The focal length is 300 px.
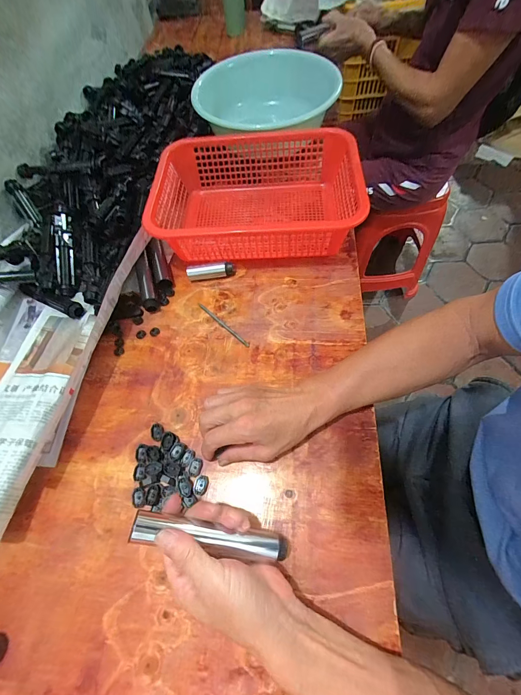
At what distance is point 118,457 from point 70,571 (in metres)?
0.122

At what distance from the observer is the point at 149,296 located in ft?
1.541

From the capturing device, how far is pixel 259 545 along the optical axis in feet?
0.963

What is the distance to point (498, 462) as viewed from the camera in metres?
0.319

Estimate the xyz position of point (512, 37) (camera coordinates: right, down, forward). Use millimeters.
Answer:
(433, -532, 512)

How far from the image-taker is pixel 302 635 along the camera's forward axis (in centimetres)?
24.7

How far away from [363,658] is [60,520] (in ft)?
1.121

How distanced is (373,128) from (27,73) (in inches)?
31.03

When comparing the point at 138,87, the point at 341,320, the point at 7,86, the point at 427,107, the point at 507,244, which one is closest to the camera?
the point at 341,320

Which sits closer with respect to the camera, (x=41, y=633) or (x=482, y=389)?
(x=41, y=633)

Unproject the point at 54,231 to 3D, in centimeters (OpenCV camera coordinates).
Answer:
(-33.3, -18.7, 48.2)

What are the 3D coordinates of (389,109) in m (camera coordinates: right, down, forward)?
(0.319, -0.589, 0.738)

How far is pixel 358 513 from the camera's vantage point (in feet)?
1.082

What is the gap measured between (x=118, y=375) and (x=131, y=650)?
0.305 m

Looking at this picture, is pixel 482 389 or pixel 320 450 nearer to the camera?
pixel 320 450

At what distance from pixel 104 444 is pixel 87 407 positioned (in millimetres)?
63

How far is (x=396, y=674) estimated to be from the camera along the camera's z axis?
245mm

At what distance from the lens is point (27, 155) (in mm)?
548

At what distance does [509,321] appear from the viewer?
0.300 m

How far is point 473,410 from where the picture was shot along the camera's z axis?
0.440 meters

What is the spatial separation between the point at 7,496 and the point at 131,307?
0.932 feet

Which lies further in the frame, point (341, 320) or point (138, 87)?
point (138, 87)

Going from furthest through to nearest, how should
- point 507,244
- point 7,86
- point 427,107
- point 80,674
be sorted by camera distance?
1. point 507,244
2. point 427,107
3. point 7,86
4. point 80,674
